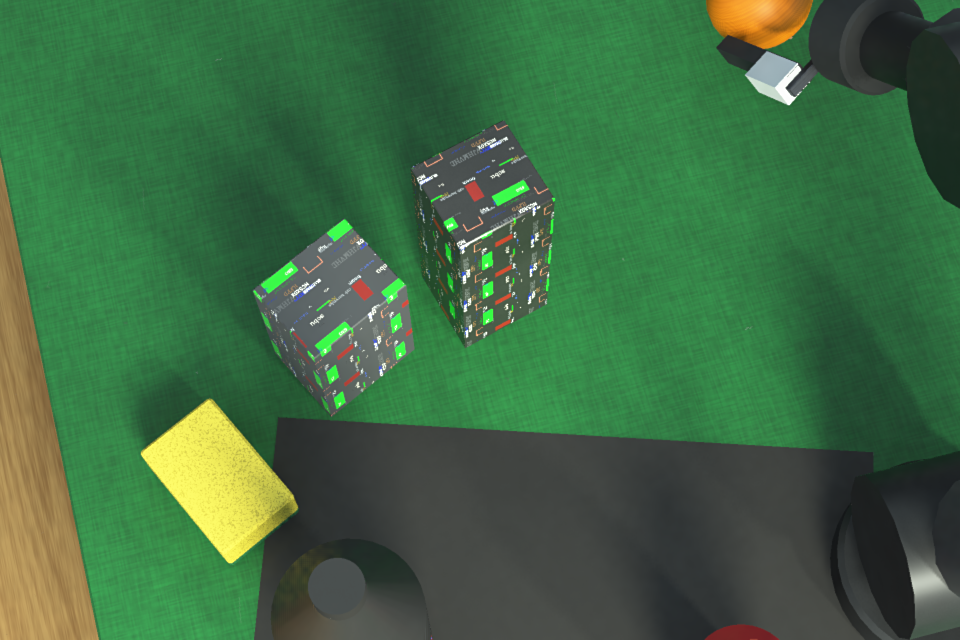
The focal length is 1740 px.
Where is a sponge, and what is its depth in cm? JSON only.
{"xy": [220, 481], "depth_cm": 120.7}
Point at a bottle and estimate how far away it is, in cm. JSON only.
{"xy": [350, 596], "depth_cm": 90.5}
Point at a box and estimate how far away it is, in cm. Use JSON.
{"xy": [337, 316], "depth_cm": 115.4}
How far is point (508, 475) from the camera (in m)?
1.248
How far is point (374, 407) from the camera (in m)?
1.267
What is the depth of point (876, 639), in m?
1.182
